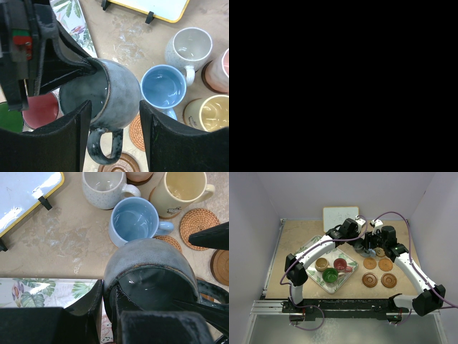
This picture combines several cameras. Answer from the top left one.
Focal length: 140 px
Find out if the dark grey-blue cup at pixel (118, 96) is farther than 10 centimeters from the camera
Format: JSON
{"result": true}

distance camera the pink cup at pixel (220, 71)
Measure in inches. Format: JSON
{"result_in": 10.9}

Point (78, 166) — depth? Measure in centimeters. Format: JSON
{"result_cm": 9.6}

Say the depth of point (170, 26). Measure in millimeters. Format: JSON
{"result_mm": 400}

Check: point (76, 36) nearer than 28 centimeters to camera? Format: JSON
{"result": false}

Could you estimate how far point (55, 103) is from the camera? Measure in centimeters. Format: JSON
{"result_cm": 28.7}

